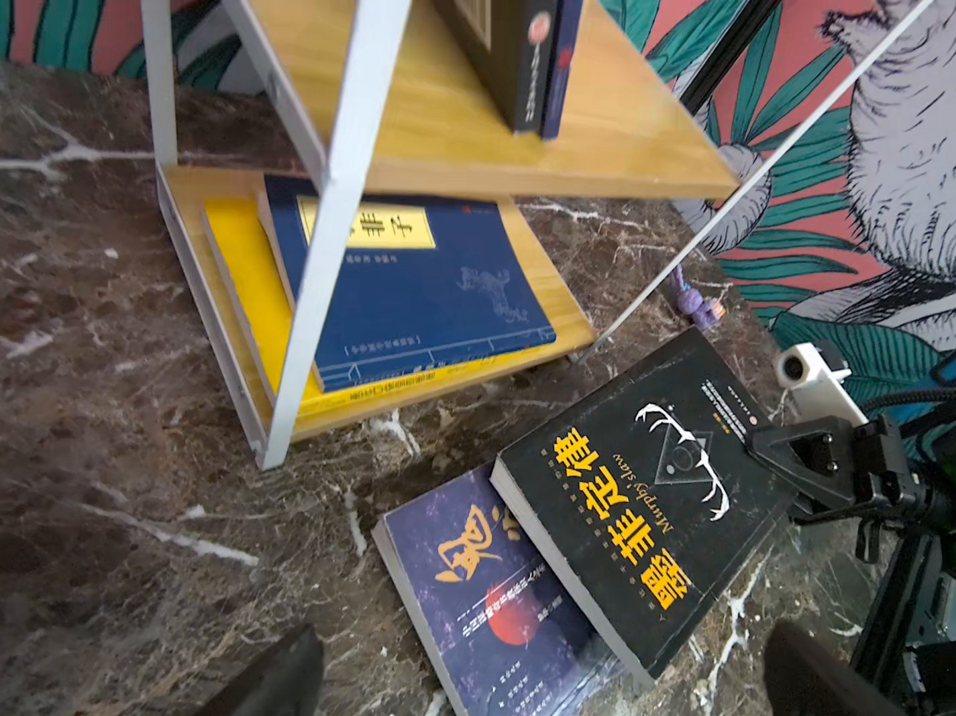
(1) to bring the blue book near (433,297) to the black book near (500,29), closer to camera or farther from camera?
Solution: closer
(2) Is the black book near (500,29) to the right or left of the gripper in the image?
Solution: left
(3) vertically in the picture, does the black book near (500,29) go down or up to reach the blue book near (433,297)?
Solution: down
